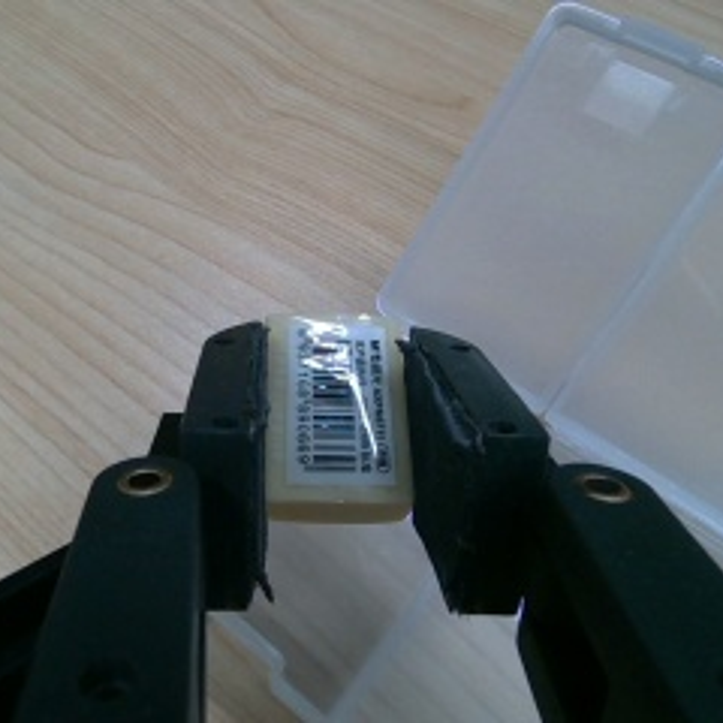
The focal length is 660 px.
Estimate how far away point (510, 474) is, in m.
0.07
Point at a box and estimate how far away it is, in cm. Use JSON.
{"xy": [667, 248], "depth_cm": 12.9}
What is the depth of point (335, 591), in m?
0.13
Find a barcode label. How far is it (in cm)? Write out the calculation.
Pixel: (338, 353)
Endpoints: (290, 402), (387, 402)
Apparent size = 387 - 290 = 97 px
True size: about 1.4 cm
Distance from the camera = focal length * true size / apparent size = 660 * 1.4 / 97 = 9.5 cm
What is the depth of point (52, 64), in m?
0.22
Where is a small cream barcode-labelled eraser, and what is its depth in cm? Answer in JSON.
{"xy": [338, 456], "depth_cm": 9.4}
